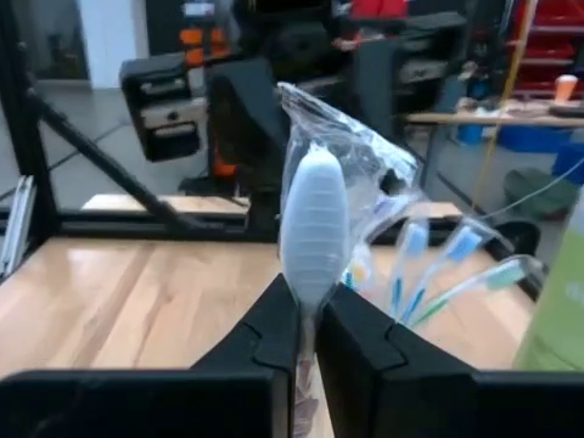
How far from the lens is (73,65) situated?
4.960 m

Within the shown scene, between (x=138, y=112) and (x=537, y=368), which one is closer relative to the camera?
(x=138, y=112)

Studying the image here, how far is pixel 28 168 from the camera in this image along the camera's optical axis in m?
0.568

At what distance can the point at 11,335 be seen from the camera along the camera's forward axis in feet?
1.388

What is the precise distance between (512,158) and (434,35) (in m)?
4.238

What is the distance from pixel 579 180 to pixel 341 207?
3.505 meters

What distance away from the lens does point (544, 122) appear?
7.051ft

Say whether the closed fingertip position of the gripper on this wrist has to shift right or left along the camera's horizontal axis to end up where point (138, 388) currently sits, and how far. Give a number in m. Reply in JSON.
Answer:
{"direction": "left", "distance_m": 0.016}

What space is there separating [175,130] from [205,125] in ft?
0.058

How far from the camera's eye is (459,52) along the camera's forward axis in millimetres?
223

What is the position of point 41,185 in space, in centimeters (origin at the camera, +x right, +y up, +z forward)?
(-39.1, 5.2, 58.5)

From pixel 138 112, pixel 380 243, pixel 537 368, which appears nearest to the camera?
pixel 138 112

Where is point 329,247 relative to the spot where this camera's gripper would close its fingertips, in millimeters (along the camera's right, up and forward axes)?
(5, 13, -21)

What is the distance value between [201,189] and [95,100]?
134.30 inches

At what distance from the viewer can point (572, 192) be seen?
2.776 meters

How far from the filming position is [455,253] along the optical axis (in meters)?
0.324

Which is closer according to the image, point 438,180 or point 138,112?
point 138,112

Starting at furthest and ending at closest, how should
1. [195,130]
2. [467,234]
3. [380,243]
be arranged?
[380,243] > [467,234] > [195,130]

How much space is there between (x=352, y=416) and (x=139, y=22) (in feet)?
18.298

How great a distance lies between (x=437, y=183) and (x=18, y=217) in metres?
3.260

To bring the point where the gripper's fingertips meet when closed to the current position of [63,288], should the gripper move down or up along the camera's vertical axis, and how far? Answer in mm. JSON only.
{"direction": "down", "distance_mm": 75}

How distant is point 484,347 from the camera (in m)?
0.455

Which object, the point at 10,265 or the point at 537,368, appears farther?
the point at 10,265

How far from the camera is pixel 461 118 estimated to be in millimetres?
2101

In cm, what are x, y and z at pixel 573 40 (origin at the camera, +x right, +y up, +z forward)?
(282.5, 179.5, 413.5)

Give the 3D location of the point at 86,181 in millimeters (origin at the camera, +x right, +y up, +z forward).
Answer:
(-1668, 302, 3073)

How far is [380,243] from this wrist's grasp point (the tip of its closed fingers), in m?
0.573
